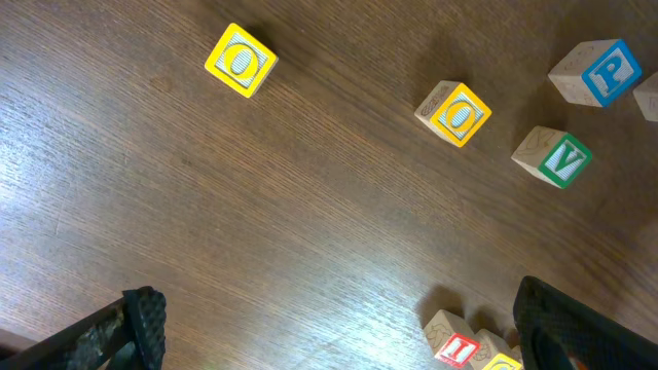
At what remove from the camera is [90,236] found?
25.0 cm

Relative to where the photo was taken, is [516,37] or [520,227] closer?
[516,37]

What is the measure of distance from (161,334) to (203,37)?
18.7 cm

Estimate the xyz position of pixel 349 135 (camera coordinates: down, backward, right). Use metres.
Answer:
(-0.036, -0.242, 0.014)

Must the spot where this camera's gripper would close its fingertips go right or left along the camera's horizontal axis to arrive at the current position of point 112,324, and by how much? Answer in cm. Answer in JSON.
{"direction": "left", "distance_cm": 4.6}

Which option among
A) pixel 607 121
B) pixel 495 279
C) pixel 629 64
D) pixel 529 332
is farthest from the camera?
pixel 495 279

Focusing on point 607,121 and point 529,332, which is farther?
point 607,121

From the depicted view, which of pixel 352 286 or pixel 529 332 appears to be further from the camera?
pixel 352 286

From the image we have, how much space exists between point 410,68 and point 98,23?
20.2cm

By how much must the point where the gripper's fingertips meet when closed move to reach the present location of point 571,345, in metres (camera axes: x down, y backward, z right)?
(-0.001, 0.028, 0.050)

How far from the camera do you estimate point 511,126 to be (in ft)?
0.820

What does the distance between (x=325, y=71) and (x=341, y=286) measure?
0.173m

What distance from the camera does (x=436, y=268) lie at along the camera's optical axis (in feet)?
0.936

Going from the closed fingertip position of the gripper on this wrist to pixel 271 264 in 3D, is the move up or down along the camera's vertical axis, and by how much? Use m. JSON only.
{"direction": "down", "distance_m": 0.030}

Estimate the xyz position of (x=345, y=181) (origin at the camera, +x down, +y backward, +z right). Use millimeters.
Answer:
(-3, -253, 12)

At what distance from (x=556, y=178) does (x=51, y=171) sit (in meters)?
0.355

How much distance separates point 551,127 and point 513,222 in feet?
0.264

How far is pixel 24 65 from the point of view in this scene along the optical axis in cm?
20.9

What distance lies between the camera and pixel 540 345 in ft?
0.252

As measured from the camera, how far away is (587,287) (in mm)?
307

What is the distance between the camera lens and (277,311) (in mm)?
286

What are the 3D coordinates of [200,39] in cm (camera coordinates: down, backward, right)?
(-9.4, -21.3, -8.3)

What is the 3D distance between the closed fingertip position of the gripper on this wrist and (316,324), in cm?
21.8

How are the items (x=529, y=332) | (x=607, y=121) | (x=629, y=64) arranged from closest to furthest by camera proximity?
(x=529, y=332)
(x=629, y=64)
(x=607, y=121)

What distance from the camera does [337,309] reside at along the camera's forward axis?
291 mm

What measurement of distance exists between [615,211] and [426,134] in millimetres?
187

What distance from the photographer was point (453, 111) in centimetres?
21.2
